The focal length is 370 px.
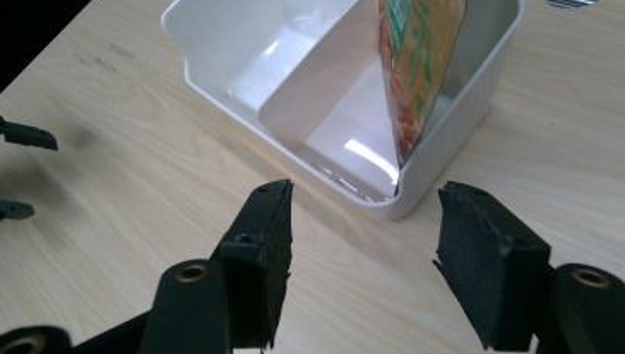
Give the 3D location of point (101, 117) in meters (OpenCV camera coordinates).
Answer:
(-0.229, -0.065, 0.416)

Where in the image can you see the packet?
(416, 53)

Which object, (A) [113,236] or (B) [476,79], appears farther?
(A) [113,236]

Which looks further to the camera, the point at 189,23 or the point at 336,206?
the point at 189,23

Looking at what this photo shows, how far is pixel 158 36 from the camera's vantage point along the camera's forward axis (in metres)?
0.44

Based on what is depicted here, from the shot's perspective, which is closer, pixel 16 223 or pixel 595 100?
pixel 595 100

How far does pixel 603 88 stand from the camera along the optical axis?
24.9 centimetres

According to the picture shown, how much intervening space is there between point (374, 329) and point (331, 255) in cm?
5.7

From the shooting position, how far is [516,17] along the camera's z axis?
19.3 cm

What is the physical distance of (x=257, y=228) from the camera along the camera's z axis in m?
0.08

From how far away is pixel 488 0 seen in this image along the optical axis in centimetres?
21.2

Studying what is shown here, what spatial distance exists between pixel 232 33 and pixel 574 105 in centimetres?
27.9

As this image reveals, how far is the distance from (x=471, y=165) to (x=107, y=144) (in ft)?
1.16

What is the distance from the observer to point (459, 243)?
0.09 meters

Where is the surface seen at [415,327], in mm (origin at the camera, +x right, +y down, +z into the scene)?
(64, 94, 227)

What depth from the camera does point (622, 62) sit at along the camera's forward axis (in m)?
0.25

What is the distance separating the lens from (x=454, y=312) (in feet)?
0.73

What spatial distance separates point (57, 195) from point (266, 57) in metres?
0.25
